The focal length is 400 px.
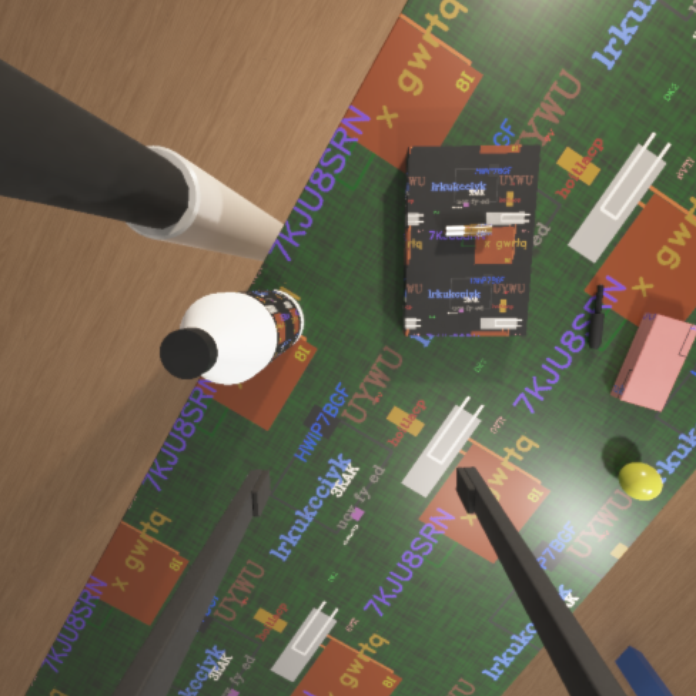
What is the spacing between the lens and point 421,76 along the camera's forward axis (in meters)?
0.40

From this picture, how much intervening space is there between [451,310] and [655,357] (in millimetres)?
219

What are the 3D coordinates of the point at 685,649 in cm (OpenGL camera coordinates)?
(127.3, -114.0, -143.8)

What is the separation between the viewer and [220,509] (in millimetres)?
486

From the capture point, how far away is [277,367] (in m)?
0.45

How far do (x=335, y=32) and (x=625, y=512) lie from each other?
1380 millimetres

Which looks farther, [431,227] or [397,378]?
[397,378]

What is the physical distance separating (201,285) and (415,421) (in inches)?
42.40

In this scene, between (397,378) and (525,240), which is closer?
(525,240)

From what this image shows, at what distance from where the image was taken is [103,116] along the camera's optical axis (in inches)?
49.77

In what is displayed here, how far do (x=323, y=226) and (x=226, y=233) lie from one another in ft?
0.50

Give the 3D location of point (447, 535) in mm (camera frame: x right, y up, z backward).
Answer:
(120, -229, -474)

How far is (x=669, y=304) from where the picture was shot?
1.369ft

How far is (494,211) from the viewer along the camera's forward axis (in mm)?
390

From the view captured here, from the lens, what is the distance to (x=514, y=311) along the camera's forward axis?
0.40m

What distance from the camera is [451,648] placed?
49.9cm
